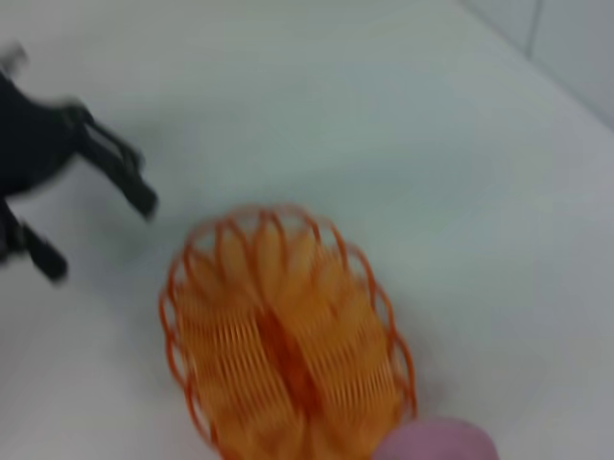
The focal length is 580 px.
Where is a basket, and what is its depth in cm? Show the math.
Pixel: (289, 364)
Edge pixels: (178, 382), (389, 300)
Apparent size = √((389 - 178)² + (382 - 300)²) = 226 px
Physical size ≈ 14.0 cm
Depth = focal length · physical size / apparent size = 580 · 14.0 / 226 = 35.9 cm
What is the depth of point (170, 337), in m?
0.357
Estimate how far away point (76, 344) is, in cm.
37.2
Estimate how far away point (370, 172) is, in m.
0.455
